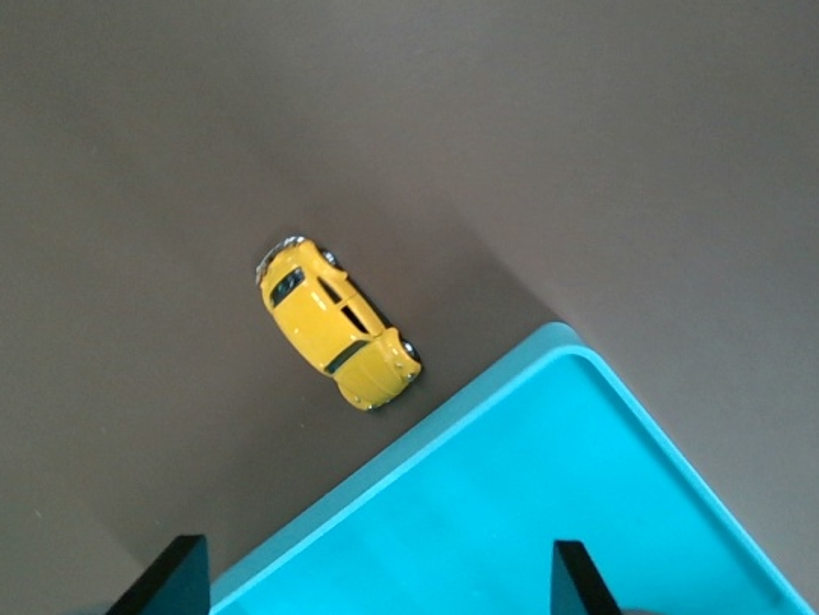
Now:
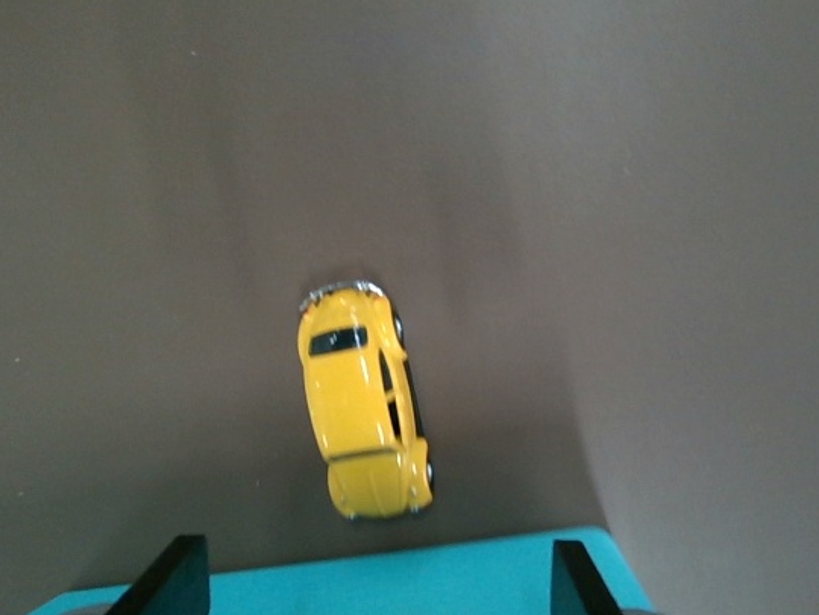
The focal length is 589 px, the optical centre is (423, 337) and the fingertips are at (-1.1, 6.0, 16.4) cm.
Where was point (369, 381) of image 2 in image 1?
[324, 305]
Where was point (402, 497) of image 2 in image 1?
[394, 373]
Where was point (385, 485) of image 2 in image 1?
[376, 370]
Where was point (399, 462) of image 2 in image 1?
[376, 348]
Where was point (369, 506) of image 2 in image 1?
[377, 393]
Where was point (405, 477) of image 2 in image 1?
[387, 358]
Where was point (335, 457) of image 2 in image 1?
[332, 370]
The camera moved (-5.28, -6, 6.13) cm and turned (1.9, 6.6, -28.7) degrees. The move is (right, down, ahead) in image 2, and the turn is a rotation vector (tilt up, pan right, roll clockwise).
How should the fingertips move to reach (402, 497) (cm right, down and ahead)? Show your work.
Match in image 1: (394, 373)
Lens distortion: small
With the camera's turn undone = (394, 373) rotated by (-1.9, -6.6, 28.7) degrees = (309, 357)
Disparity in y = 357 - 497 = -140 px
Pixels from centre = 357 - 337 = 20 px
Depth = (focal length × move down - pixels from centre × move ahead) / disparity = (589 × (-6) - 20 × 6.13) / (-140) = (-3534 - 122.6) / (-140) = -3656.6 / (-140) = 26.1 cm
Right of the camera = (x - centre x) × depth / focal length = (402 - 423) × 26.1 / 589 = -0.9 cm
Down from the camera = (y - centre y) × depth / focal length = (497 - 337) × 26.1 / 589 = 7.1 cm
From the fingertips = (right, down, depth) - fingertips = (-0.9, 7.1, 26.1) - (-1.1, 6.0, 16.4) = (0.2, 1.1, 9.7) cm
Is that point where the fingertips would close? no
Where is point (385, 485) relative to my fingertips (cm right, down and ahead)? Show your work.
Match in image 1: (376, 370)
Lens distortion: small
With the camera's turn undone = (376, 370) rotated by (-1.9, -6.6, 28.7) degrees = (294, 346)
Disparity in y = 346 - 485 = -139 px
Pixels from centre = 346 - 337 = 9 px
Depth = (focal length × move down - pixels from centre × move ahead) / disparity = (589 × (-6) - 9 × 6.13) / (-139) = (-3534 - 55.17) / (-139) = -3589.17 / (-139) = 25.8 cm
Right of the camera = (x - centre x) × depth / focal length = (385 - 423) × 25.8 / 589 = -1.7 cm
Down from the camera = (y - centre y) × depth / focal length = (485 - 337) × 25.8 / 589 = 6.5 cm
From the fingertips = (right, down, depth) - fingertips = (-1.7, 6.5, 25.8) - (-1.1, 6.0, 16.4) = (-0.6, 0.5, 9.4) cm
Is that point where the fingertips would close? no
